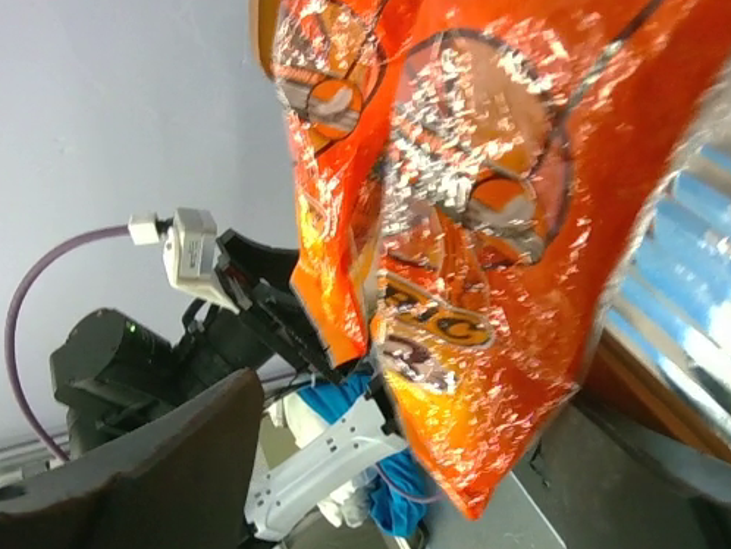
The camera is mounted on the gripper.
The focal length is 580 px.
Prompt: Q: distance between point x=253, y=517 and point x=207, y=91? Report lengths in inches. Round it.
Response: 18in

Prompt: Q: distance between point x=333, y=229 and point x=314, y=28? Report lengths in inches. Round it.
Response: 2in

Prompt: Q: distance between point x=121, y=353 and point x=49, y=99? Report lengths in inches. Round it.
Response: 13in

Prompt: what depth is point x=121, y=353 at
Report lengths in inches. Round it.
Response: 15in

